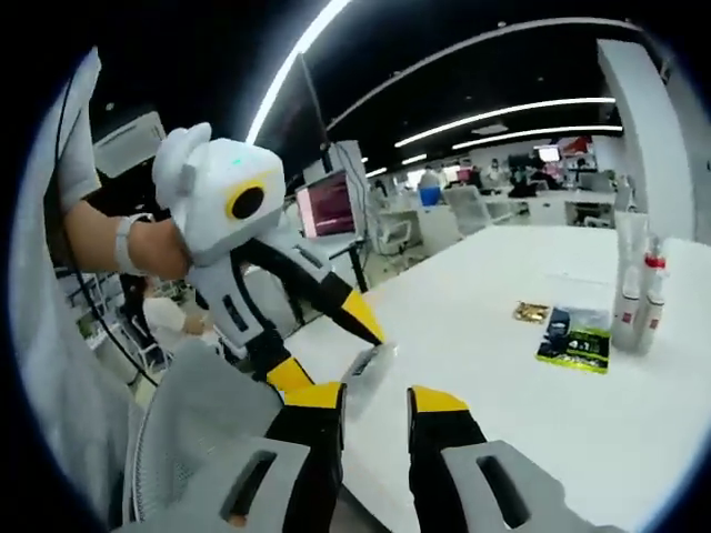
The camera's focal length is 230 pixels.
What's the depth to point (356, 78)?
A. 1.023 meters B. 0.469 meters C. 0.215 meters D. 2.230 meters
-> D.
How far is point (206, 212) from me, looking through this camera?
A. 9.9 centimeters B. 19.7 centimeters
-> A.
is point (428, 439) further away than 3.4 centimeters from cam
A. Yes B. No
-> A.
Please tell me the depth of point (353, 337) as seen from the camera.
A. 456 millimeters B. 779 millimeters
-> A.
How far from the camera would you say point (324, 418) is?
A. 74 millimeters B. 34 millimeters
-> A.
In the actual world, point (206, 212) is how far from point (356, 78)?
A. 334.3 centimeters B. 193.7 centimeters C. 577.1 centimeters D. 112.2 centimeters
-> A.
